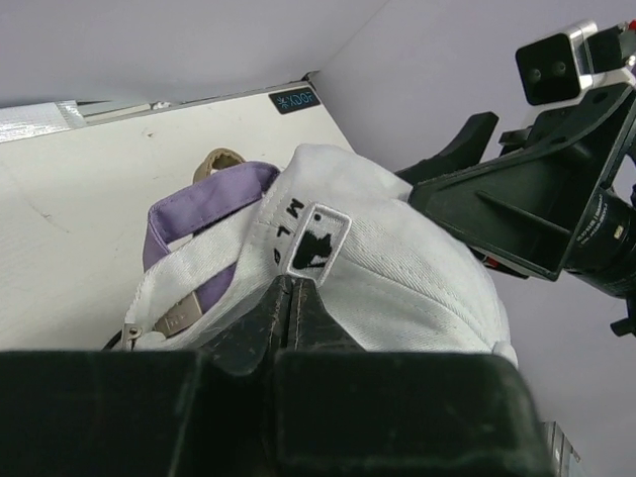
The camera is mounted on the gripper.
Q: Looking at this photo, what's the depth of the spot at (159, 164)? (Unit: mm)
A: 388 mm
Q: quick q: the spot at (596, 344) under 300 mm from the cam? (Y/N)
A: N
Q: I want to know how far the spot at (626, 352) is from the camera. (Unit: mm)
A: 600 mm
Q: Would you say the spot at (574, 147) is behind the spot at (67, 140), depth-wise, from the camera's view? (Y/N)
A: N
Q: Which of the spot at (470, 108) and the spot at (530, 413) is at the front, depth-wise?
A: the spot at (530, 413)
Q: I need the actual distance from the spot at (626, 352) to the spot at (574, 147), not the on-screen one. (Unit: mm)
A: 576 mm
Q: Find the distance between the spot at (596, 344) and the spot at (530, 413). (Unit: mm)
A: 731 mm
